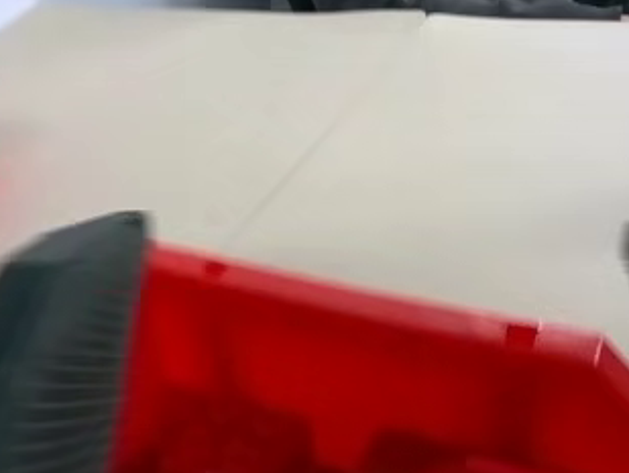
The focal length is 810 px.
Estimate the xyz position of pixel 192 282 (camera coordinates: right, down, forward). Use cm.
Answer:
(-3.5, 1.3, 23.5)

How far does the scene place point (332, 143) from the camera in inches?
19.12

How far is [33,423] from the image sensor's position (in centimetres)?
6.6

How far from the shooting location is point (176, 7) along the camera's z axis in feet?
2.928

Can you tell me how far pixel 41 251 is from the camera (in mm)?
85

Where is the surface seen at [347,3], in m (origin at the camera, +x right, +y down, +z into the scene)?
(0.037, -0.265, 0.896)

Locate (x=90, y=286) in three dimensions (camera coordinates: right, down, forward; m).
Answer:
(-0.022, 0.005, 0.081)

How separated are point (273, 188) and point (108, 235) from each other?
13.94 inches

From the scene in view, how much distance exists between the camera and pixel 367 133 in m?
0.494

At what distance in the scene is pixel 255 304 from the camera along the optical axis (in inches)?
8.93

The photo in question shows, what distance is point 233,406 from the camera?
24.5cm

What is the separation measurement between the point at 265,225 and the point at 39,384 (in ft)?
1.138

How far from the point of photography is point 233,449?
23.4cm

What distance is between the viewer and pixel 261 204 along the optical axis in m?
0.434
